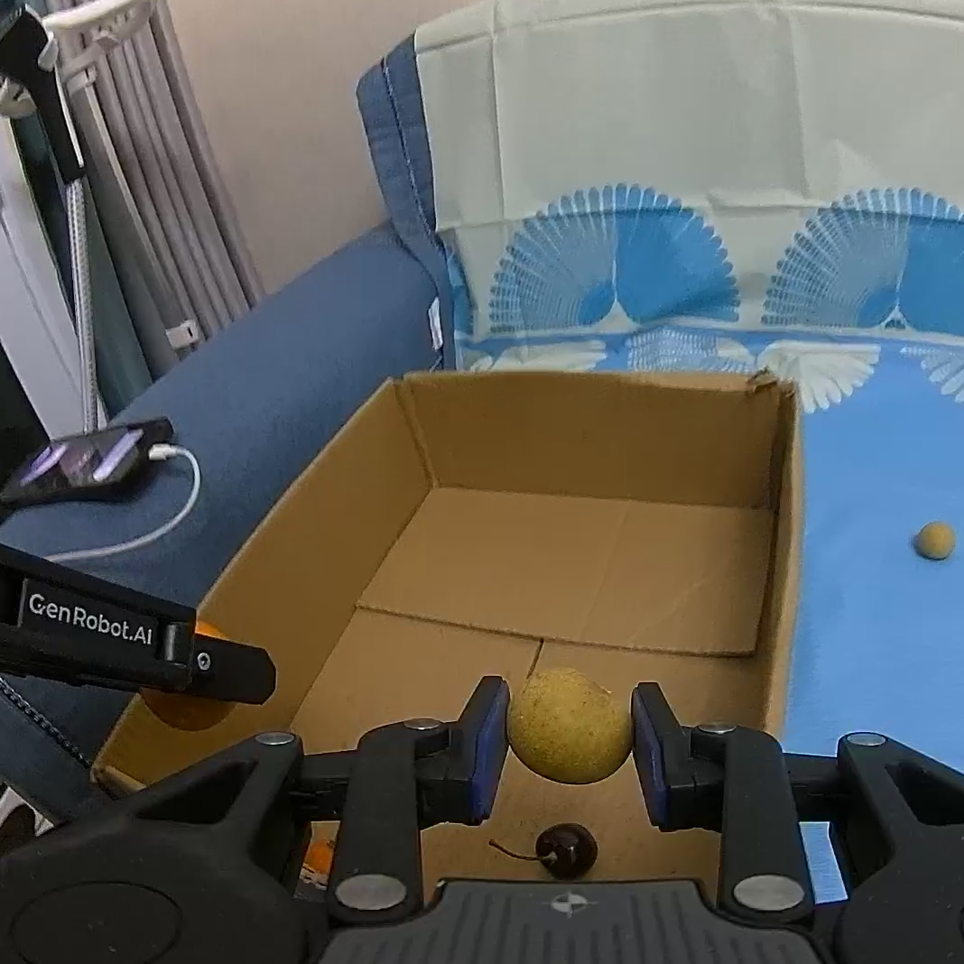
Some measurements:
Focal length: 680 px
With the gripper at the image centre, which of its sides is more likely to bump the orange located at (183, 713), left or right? left
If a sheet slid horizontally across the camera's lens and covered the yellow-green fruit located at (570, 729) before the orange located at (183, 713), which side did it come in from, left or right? right
